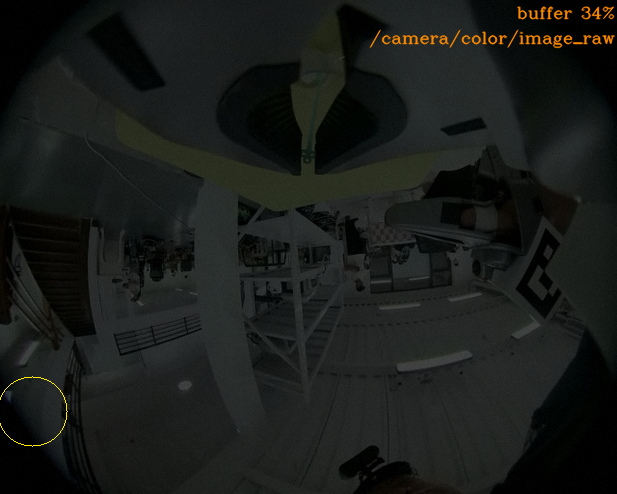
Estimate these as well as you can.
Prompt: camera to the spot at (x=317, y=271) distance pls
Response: 1.24 meters

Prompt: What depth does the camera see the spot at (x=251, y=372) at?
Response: 0.87 meters

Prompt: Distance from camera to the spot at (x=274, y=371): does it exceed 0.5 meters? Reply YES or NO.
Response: YES

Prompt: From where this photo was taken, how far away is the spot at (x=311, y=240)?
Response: 2.09 meters

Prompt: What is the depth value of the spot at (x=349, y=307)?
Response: 4.45 meters

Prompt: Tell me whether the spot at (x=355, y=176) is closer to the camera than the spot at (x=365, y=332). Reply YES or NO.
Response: YES

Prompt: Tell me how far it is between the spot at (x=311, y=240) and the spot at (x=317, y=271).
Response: 0.91 meters

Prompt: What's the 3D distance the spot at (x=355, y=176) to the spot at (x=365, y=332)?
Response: 3.78 meters

